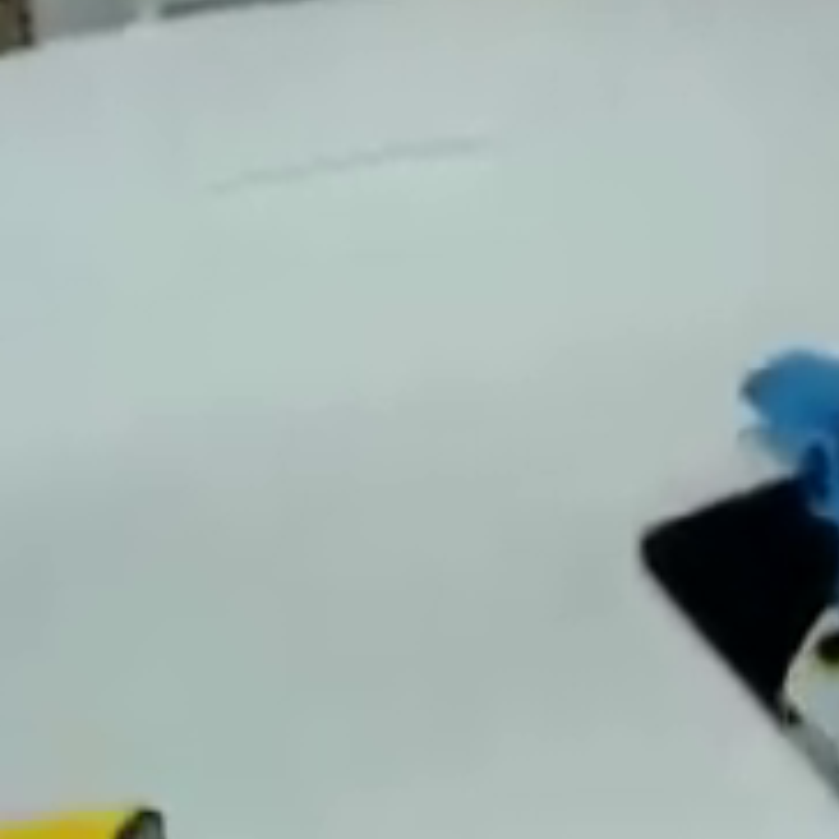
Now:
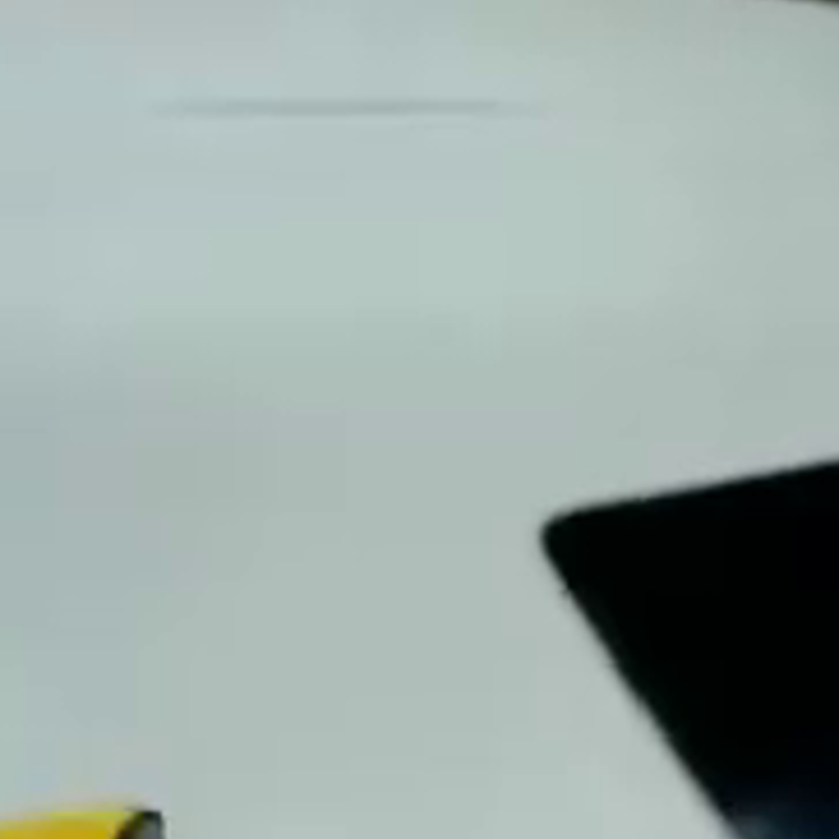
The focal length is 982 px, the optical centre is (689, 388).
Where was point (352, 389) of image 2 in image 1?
[439, 438]
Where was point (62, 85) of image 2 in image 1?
[101, 180]
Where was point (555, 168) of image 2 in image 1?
[596, 185]
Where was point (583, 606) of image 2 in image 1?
[686, 612]
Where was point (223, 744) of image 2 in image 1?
[374, 792]
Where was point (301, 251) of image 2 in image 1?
[367, 309]
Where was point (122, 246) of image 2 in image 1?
[193, 332]
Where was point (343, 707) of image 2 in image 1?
[480, 741]
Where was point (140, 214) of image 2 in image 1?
[204, 297]
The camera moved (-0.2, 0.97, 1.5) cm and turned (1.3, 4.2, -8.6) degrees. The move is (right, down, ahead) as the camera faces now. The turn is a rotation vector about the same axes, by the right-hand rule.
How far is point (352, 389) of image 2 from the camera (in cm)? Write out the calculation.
Same point in image 1: (439, 438)
Lens distortion: too large to triangulate
Estimated depth ≈ 31.3 cm
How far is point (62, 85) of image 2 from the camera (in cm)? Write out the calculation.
Same point in image 1: (101, 180)
Lens distortion: too large to triangulate
Estimated depth ≈ 50.3 cm
